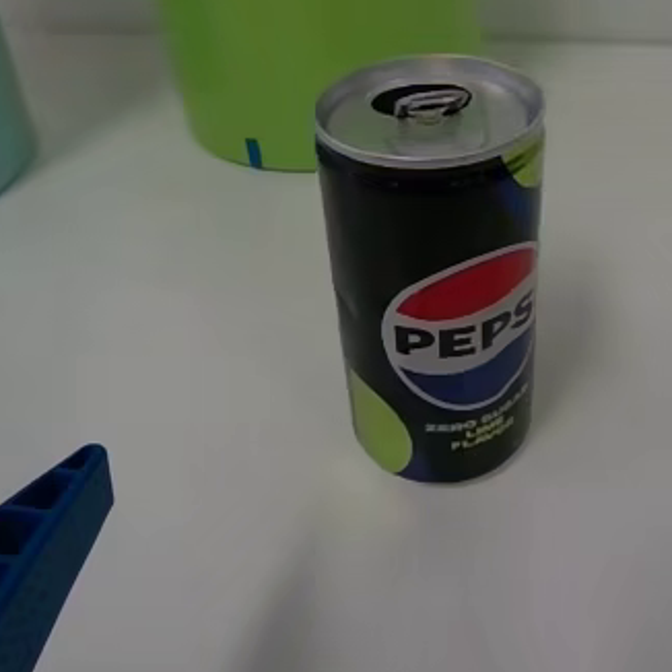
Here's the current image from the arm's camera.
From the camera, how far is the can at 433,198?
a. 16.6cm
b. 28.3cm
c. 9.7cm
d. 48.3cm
a
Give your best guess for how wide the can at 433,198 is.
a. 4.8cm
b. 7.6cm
a
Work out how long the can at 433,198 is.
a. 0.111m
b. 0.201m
a
